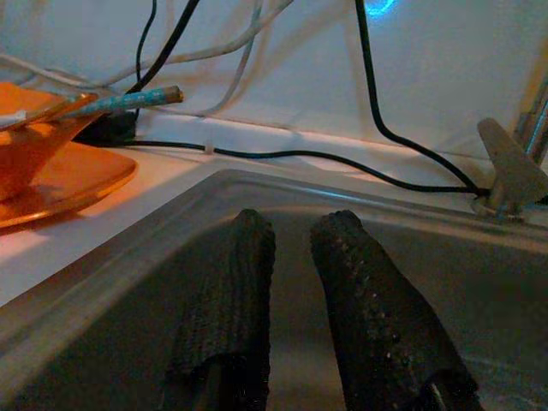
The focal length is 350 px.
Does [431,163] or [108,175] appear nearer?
[108,175]

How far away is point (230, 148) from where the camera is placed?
391 millimetres

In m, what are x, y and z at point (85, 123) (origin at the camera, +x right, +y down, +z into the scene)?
(-0.107, -0.044, 0.194)

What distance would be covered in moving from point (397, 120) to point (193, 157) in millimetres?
219

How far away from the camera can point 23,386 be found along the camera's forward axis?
12.6 cm

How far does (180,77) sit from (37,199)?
0.737 feet

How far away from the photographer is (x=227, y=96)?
38.7 centimetres

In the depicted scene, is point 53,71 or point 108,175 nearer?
point 108,175

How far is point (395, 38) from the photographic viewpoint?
1.042 ft

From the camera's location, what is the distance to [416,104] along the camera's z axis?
335mm

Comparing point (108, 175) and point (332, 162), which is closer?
point (108, 175)

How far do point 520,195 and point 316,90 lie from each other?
20.6 cm

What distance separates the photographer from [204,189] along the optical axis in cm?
29.8

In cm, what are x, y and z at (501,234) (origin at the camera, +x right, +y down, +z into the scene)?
(18.4, 2.6, 27.4)

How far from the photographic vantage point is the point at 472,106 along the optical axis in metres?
0.32

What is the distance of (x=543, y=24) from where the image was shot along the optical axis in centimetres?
28.9

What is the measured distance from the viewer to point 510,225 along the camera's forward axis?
280 millimetres

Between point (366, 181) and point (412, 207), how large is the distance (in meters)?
0.06

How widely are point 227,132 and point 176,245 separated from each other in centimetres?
20.2

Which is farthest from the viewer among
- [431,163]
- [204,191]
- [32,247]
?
[431,163]

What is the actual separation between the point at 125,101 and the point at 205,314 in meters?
0.16

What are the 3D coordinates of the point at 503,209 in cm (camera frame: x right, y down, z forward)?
(19.3, 0.6, 28.5)

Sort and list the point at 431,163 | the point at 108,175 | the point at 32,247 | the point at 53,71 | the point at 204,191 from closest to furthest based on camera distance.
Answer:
the point at 32,247
the point at 108,175
the point at 204,191
the point at 431,163
the point at 53,71
